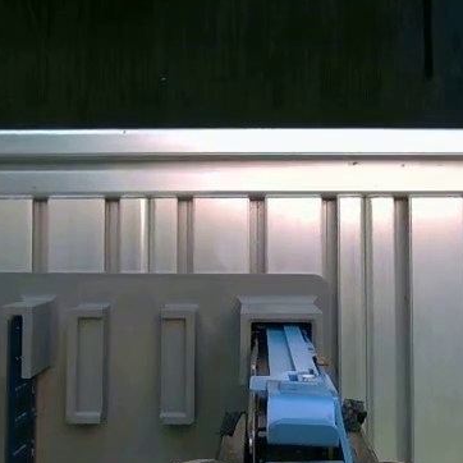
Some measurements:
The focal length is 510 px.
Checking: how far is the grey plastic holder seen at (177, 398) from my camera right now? Relative to the camera, the grey plastic holder seen at (177, 398) sits at a depth of 257 mm.
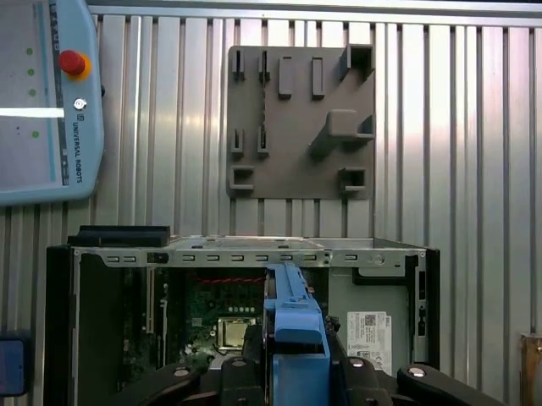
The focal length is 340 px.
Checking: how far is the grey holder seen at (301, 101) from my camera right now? Relative to the camera, the grey holder seen at (301, 101) sits at a depth of 471 mm.
